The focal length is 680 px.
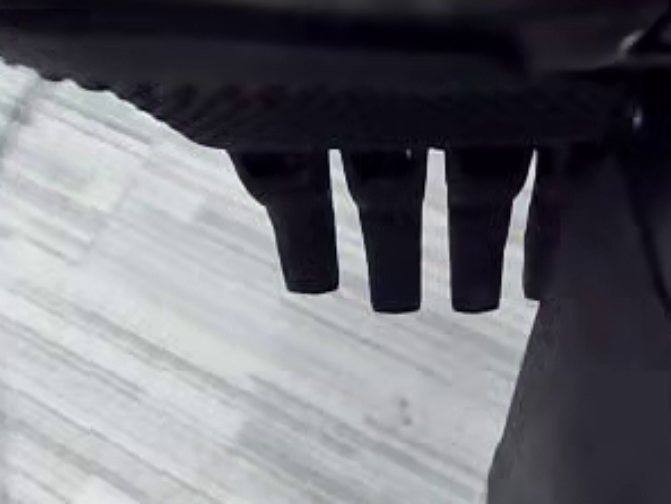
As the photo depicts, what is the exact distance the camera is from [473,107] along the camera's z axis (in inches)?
2.74

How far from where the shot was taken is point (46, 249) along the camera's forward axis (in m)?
0.840

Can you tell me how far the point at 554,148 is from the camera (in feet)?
0.269

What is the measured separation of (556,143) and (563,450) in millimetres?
34

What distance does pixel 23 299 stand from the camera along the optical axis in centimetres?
82.4

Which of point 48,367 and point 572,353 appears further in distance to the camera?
point 48,367

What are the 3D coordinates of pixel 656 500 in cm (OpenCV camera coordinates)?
(2.9, 2.2, 5.6)

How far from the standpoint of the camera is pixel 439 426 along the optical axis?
617mm

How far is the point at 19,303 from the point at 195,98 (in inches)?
32.03

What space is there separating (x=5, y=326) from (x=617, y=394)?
2.776 feet

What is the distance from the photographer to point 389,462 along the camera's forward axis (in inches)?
24.40

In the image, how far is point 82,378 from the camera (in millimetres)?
764

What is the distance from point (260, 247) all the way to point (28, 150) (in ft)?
1.045

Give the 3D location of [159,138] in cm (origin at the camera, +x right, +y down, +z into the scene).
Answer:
(-18.6, -11.9, 85.1)

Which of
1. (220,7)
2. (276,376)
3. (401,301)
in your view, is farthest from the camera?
(276,376)

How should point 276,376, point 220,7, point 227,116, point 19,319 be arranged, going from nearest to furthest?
point 220,7 < point 227,116 < point 276,376 < point 19,319

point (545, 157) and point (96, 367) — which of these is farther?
point (96, 367)

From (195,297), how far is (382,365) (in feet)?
0.708

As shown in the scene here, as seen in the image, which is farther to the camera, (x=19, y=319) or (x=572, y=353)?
(x=19, y=319)

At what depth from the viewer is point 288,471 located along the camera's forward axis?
2.133 ft

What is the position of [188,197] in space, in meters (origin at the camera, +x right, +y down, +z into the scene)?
(-0.150, -0.054, 0.807)

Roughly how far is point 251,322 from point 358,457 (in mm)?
180

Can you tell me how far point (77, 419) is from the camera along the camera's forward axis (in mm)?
747
